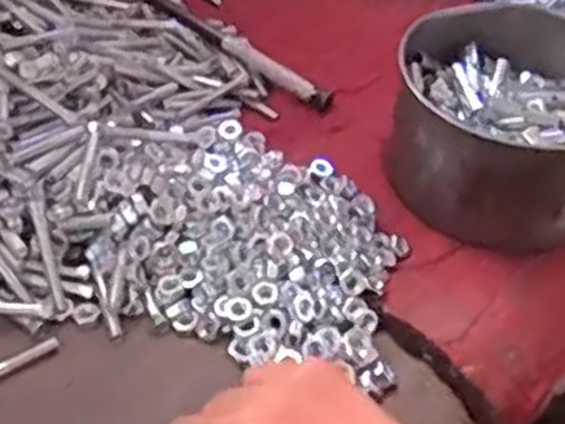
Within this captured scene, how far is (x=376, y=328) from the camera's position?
0.429m

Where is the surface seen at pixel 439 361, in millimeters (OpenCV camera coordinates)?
(76, 72, 420)

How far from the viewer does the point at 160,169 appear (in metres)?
0.471

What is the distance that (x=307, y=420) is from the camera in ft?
0.997

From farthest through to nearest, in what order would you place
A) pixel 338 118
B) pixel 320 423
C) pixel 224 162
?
1. pixel 338 118
2. pixel 224 162
3. pixel 320 423

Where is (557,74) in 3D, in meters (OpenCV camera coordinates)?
(0.176, -0.088, 0.555)

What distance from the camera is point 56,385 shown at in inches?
15.62

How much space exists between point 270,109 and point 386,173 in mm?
100

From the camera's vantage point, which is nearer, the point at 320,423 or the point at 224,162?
the point at 320,423

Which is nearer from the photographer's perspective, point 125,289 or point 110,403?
point 110,403

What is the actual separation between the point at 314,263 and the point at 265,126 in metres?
0.155

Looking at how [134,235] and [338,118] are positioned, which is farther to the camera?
[338,118]

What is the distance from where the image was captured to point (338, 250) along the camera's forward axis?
461 mm

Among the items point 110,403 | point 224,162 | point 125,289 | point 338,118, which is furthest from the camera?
point 338,118

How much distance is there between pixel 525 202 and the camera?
0.469 metres

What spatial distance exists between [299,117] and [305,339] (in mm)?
199

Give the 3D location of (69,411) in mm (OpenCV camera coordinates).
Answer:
(-96, 90, 387)

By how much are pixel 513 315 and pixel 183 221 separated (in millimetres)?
182

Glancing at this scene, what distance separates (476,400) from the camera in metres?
0.405

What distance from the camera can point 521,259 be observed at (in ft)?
1.629

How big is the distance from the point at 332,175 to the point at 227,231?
0.092 meters

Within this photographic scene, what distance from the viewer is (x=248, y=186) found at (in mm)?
467

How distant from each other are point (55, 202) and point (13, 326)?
66mm
